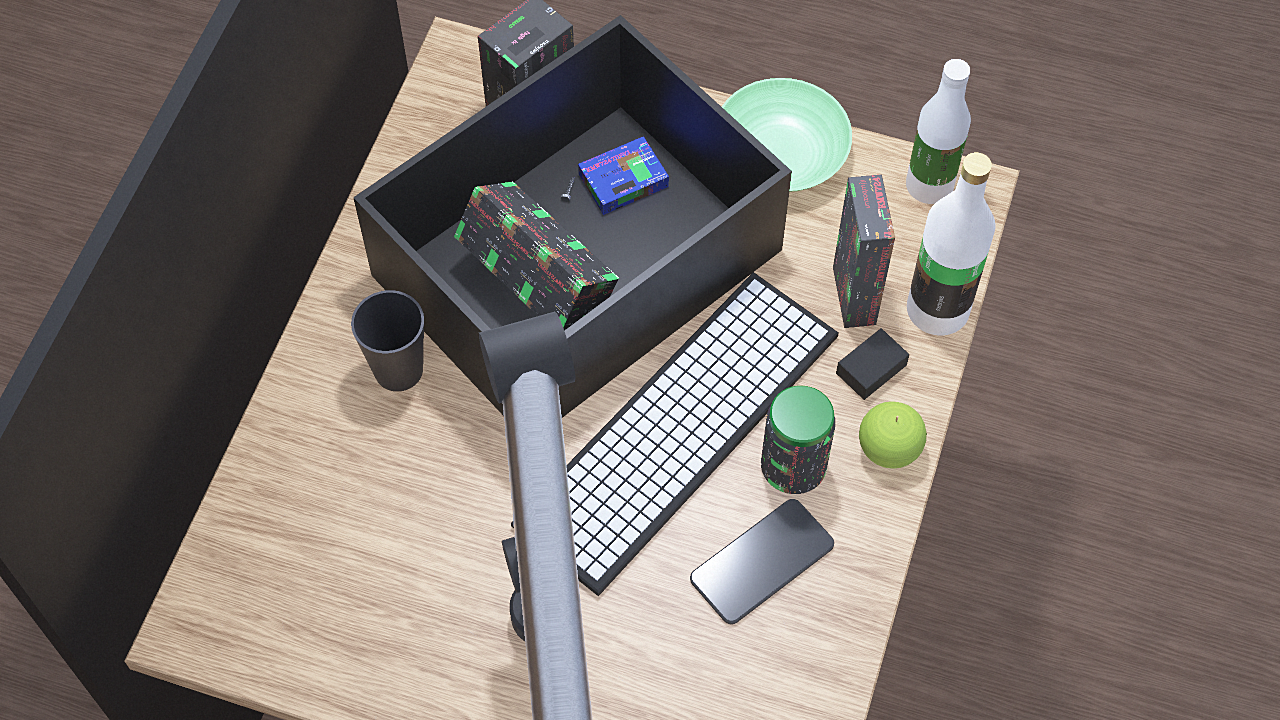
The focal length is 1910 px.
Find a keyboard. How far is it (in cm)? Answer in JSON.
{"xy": [686, 424], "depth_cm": 219.3}
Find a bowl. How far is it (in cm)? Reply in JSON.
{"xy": [795, 126], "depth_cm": 241.1}
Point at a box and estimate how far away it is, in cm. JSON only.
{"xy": [623, 175], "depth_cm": 234.8}
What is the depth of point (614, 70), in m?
2.351
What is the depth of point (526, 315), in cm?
227.9
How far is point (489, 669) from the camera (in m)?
2.068
